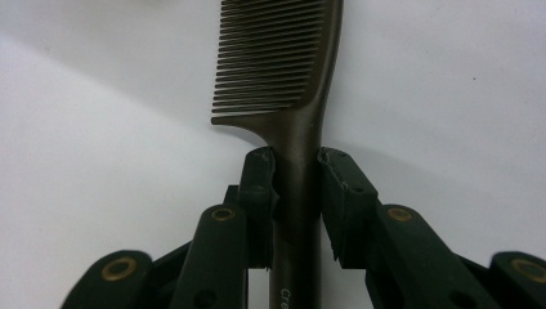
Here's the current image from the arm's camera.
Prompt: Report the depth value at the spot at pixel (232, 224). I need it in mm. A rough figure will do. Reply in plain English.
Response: 66mm from the camera.

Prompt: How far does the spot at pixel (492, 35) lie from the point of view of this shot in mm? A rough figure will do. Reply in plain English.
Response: The depth is 119mm.

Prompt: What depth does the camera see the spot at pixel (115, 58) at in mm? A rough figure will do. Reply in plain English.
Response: 126mm or so.

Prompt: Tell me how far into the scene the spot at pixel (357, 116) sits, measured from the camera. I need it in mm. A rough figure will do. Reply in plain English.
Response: It's about 120mm away.

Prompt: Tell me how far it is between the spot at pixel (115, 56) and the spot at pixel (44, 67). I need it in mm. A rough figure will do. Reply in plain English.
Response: ~34mm

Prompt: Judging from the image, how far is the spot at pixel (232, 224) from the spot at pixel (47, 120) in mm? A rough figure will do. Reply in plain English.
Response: Estimated: 115mm.

